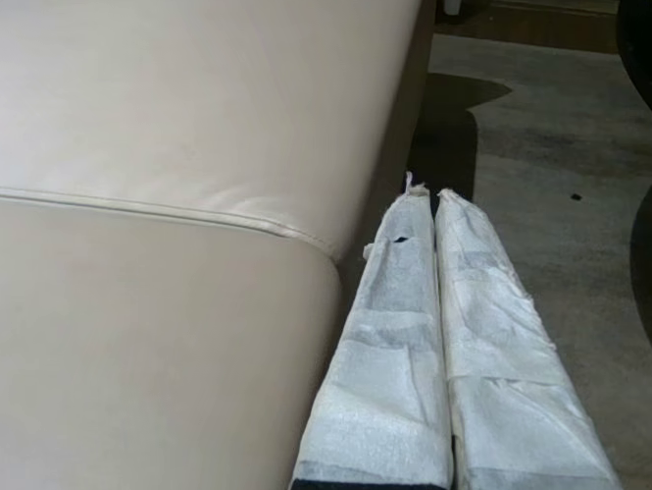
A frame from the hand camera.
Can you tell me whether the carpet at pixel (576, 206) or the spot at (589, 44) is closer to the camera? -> The carpet at pixel (576, 206).
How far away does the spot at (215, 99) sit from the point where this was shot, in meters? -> 0.592m.
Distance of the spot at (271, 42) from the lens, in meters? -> 0.666m.
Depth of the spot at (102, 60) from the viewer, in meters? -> 0.649m.
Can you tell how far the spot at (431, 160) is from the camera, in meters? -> 1.241m.
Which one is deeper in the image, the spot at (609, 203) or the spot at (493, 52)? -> The spot at (493, 52).
